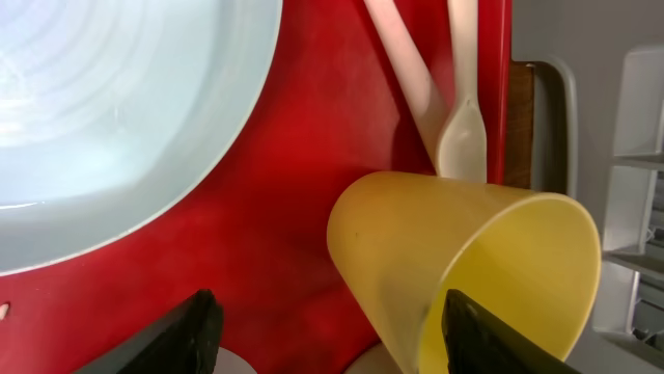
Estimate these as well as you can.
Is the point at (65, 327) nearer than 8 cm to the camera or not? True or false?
false
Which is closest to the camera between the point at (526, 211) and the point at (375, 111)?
the point at (526, 211)
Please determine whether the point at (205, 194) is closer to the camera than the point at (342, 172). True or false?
true
